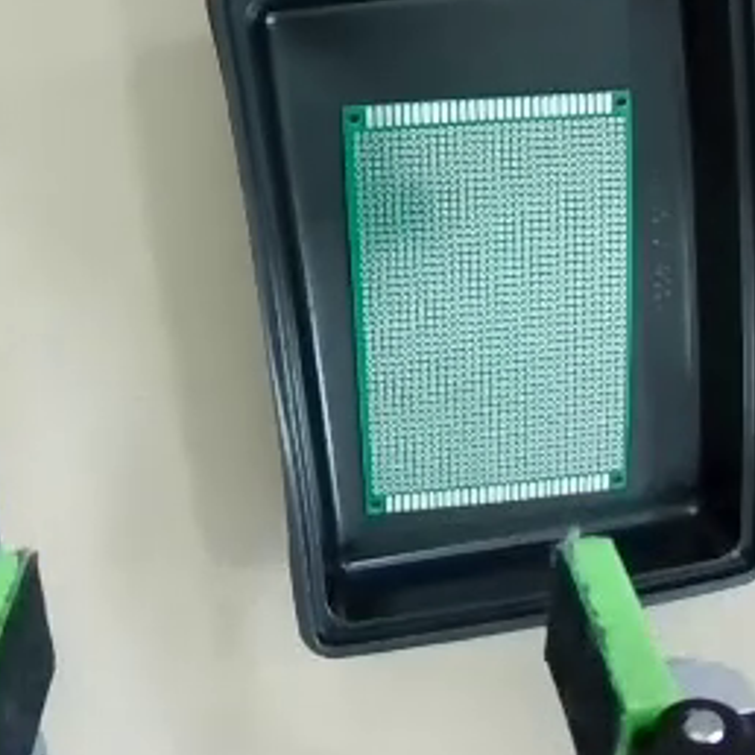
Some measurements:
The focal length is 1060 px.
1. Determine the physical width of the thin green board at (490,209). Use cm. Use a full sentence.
To fit around the thin green board at (490,209), the fingers should spread 7.9 centimeters.
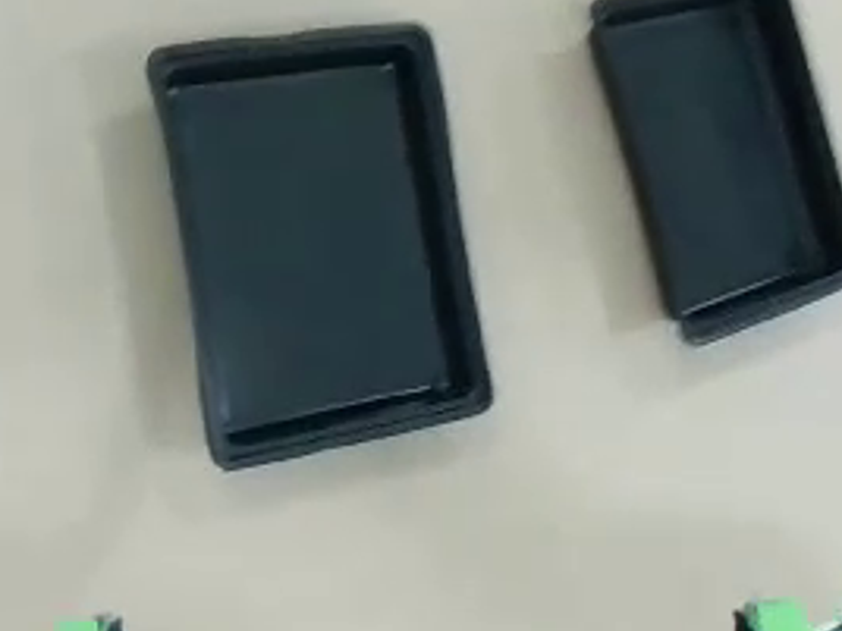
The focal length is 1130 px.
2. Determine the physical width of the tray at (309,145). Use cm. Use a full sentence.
To fit around the tray at (309,145), the fingers should spread 13.0 centimeters.
